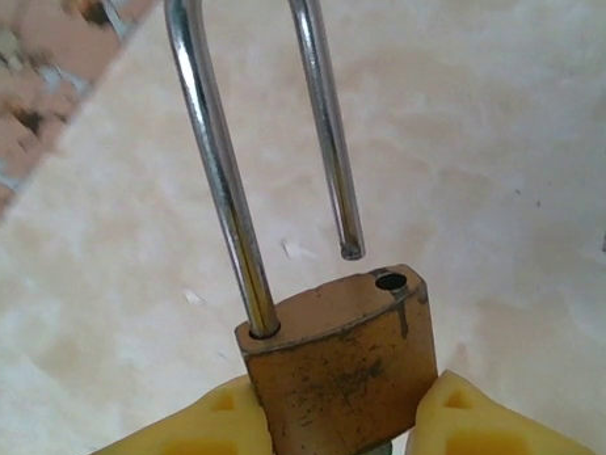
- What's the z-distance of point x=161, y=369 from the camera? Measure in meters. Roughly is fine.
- It's roughly 0.23 meters from the lens.
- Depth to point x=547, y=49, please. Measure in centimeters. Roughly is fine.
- I'd estimate 18 centimeters.
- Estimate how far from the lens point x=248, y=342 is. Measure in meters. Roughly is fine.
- Roughly 0.08 meters from the viewpoint.
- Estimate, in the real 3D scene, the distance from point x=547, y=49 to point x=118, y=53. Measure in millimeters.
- Around 199 millimeters.
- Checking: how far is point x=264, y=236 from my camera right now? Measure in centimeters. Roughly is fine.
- It's about 22 centimeters away.
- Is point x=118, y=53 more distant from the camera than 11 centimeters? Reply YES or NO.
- YES
